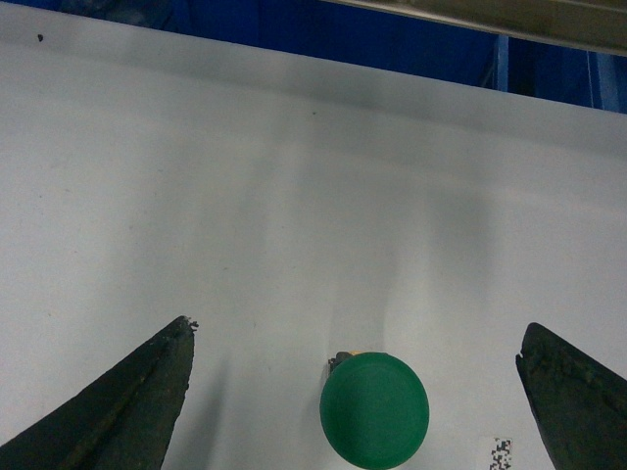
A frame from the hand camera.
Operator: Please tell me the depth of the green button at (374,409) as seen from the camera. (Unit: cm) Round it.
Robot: About 13cm.
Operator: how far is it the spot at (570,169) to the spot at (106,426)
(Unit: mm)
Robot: Just about 293mm.
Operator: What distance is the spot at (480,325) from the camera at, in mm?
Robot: About 223mm from the camera.
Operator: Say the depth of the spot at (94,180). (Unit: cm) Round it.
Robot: The spot at (94,180) sits about 24cm away.
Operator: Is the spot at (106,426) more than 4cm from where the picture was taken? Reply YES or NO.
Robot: YES
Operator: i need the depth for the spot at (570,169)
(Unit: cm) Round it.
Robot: It's roughly 26cm from the lens.
